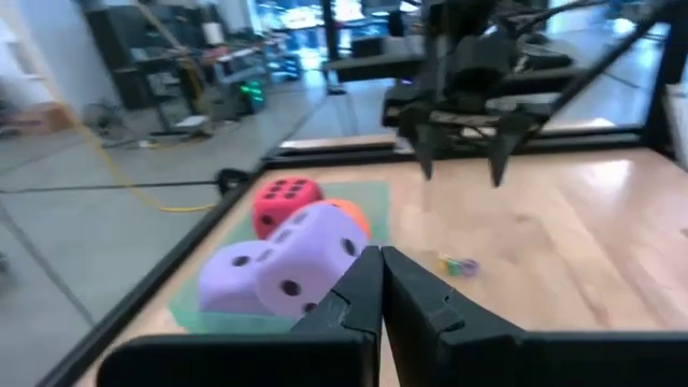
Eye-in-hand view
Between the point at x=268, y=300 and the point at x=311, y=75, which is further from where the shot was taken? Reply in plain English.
The point at x=311, y=75 is further.
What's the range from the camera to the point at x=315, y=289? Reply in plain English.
I'd say 0.27 m.
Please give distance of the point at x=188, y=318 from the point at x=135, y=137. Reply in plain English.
Roughly 4.61 m.
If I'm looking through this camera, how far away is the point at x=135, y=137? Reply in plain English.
Around 4.17 m.
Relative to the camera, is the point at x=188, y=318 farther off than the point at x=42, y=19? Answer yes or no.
No
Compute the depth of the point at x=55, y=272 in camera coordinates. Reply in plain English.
Depth: 1.97 m.
